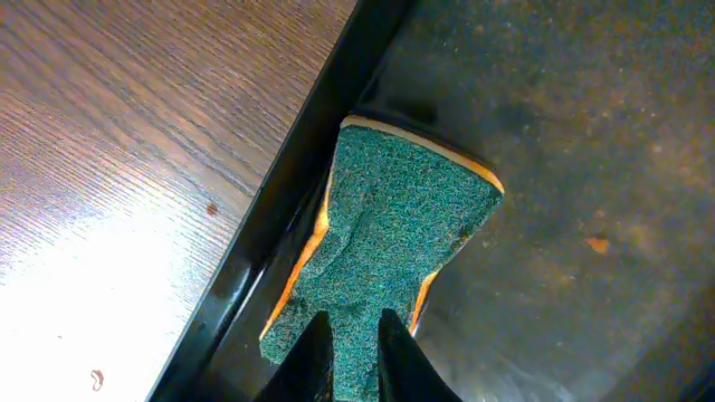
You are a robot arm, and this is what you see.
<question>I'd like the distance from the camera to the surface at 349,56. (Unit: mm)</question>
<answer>130</answer>
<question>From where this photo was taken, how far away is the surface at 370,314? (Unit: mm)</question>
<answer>131</answer>
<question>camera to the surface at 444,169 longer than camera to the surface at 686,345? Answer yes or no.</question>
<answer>No.</answer>
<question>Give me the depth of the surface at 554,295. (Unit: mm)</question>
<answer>141</answer>
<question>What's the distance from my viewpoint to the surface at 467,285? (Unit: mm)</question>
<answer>145</answer>
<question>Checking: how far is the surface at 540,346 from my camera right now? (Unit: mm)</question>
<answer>146</answer>
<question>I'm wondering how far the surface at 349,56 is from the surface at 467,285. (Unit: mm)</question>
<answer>99</answer>
